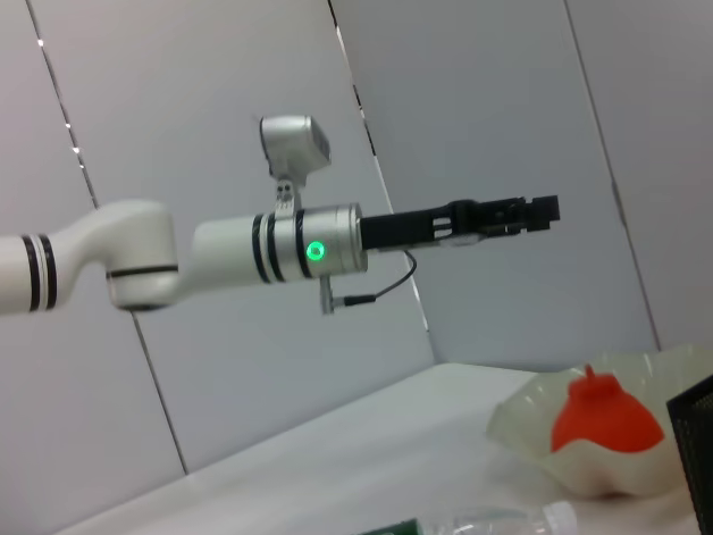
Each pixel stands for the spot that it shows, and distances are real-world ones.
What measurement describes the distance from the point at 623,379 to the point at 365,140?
54.6cm

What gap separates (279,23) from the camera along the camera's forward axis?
3.228 ft

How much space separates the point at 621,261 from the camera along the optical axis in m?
0.723

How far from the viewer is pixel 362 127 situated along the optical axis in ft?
3.388

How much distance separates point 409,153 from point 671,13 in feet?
1.396

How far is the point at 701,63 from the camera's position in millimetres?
591

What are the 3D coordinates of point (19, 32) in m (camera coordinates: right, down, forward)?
(-0.405, -0.283, 0.842)

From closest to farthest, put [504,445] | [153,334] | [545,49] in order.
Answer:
[504,445] → [545,49] → [153,334]

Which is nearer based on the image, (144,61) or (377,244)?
(377,244)

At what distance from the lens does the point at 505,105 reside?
79.7 centimetres

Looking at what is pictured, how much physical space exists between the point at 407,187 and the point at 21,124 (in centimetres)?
50.5

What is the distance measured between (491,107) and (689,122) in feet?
0.829

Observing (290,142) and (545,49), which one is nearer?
(290,142)

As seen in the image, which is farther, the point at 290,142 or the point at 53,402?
the point at 53,402

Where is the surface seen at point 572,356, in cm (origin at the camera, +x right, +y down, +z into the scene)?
(25.9, 10.6, 82.4)

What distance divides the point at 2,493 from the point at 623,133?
792 mm

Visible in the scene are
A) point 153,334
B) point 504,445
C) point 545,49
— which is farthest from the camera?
point 153,334

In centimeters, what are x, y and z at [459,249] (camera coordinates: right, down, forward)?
(14.2, -2.5, 94.7)

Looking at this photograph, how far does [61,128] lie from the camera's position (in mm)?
856

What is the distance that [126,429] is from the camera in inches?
34.46

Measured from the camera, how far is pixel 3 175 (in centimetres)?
82.7

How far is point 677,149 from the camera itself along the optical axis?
24.83 inches

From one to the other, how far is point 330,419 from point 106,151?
1.500 feet
